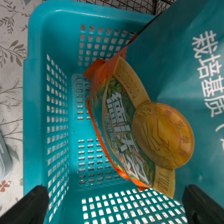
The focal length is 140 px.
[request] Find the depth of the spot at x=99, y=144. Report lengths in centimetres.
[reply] Roughly 25.5 cm.
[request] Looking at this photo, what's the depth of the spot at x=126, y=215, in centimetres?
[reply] Roughly 19.8 cm.
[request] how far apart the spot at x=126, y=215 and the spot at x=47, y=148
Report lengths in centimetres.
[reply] Roughly 14.0 cm.
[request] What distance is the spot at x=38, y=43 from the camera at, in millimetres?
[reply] Roughly 140 mm.
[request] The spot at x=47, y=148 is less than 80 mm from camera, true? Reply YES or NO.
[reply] NO.
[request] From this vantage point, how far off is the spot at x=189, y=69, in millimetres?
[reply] Roughly 94 mm.
